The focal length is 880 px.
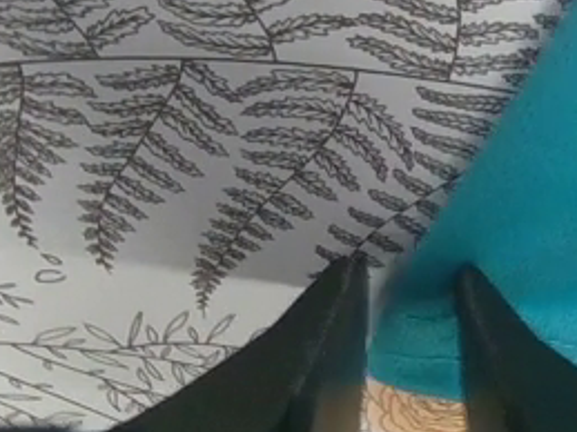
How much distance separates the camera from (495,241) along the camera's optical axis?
0.451 feet

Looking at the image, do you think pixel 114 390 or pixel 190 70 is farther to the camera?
pixel 114 390

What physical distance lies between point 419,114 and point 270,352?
45 millimetres

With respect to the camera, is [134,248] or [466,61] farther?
[134,248]

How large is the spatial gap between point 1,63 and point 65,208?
2.7cm

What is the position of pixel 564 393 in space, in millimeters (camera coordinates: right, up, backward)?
(28, -18, -87)

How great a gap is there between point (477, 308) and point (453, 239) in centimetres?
2.3

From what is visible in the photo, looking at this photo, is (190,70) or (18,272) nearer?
(190,70)

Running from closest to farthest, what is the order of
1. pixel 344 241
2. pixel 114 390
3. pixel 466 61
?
1. pixel 466 61
2. pixel 344 241
3. pixel 114 390

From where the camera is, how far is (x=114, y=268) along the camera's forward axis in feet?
0.507

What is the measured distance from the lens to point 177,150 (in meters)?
0.136

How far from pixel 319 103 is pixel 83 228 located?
47 mm

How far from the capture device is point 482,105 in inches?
4.94

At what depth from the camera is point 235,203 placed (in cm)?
14.2

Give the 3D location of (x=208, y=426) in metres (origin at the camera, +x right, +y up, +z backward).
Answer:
(-0.007, -0.019, -0.082)

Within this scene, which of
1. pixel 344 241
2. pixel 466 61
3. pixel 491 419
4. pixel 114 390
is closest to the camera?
pixel 491 419

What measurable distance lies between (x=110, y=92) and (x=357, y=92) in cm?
3.6

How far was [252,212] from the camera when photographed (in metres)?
0.143

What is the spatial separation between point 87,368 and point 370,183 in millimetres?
71

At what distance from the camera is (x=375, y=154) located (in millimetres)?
133

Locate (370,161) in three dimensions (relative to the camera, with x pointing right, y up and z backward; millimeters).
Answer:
(13, 8, -134)

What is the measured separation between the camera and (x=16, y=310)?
0.537 ft

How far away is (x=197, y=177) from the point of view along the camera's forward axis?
0.456 feet
